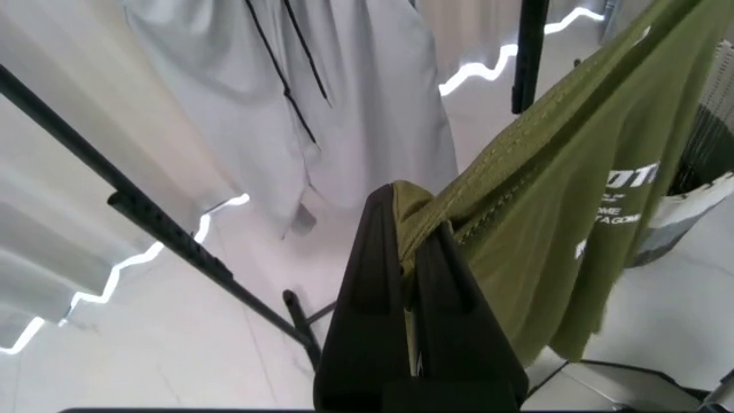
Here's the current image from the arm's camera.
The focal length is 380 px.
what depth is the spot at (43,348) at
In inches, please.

roughly 51.4 inches

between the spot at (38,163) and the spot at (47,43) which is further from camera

the spot at (38,163)

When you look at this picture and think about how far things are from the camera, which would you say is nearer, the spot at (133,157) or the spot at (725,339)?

the spot at (725,339)

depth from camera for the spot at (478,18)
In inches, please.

roughly 56.3 inches

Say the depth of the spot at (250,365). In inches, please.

roughly 43.5 inches

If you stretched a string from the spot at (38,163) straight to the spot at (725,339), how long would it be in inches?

roughly 71.7 inches

